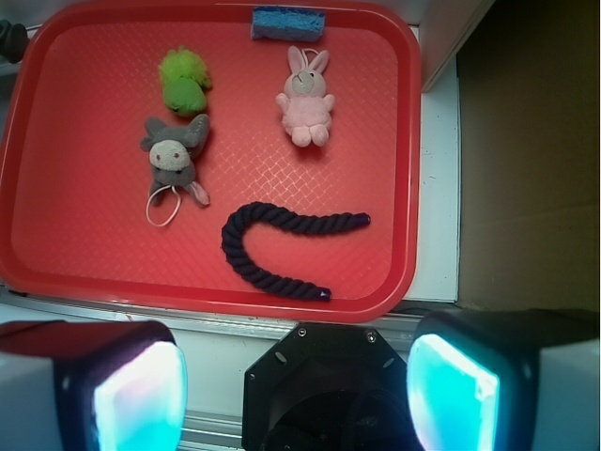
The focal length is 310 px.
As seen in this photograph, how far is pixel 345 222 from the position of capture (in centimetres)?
27.9

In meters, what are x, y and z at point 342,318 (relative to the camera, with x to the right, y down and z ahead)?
(0.050, 0.078, 0.272)

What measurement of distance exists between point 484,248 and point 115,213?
334mm

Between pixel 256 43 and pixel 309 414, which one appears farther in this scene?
pixel 256 43

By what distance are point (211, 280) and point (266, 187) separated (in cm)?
10.0

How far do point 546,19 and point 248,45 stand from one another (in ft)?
0.815

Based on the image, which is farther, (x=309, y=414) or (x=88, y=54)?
(x=88, y=54)

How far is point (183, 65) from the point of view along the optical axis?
27.0 centimetres

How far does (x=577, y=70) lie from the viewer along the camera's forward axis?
0.159m

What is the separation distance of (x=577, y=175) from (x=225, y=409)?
1.053 feet

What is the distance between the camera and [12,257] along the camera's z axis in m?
0.290

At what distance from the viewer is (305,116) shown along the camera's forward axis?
26.4 centimetres

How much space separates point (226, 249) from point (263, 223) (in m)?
0.041

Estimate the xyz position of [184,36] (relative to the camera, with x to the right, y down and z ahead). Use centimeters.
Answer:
(-10.3, -19.8, 30.6)

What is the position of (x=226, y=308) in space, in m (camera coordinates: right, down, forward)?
(-0.052, 0.069, 0.271)

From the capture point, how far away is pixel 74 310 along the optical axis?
0.947 feet

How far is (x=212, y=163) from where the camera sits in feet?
0.964

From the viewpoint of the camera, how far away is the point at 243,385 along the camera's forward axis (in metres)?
0.258

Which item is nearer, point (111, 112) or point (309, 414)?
point (309, 414)

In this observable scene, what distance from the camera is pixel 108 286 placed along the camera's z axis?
0.927ft

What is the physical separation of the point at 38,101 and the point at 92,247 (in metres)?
0.173
